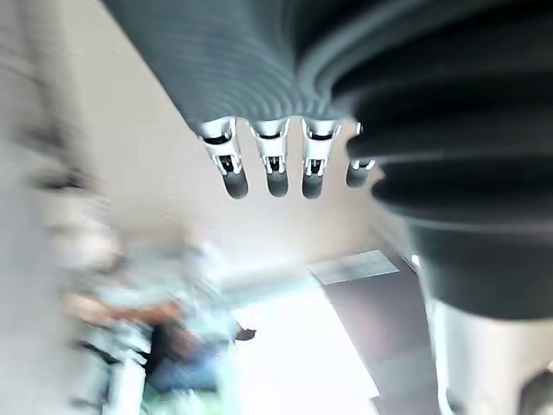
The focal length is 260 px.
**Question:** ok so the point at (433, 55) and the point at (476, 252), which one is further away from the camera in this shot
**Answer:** the point at (476, 252)

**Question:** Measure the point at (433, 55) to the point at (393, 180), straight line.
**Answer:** 3.1 centimetres

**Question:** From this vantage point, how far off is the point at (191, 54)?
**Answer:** 7.2 centimetres

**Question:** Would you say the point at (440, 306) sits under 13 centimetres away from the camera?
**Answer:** yep

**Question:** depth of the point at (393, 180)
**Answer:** 7.3 centimetres

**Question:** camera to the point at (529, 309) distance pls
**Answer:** 7.5 centimetres

